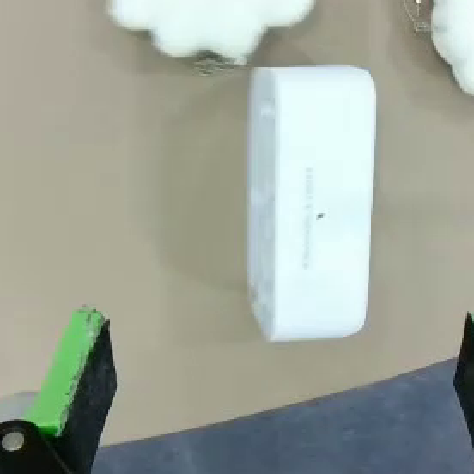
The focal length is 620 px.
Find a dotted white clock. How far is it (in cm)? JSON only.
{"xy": [311, 198], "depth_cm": 28.2}
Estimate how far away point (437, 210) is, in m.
0.382
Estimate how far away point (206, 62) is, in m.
0.330
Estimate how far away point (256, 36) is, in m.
0.305
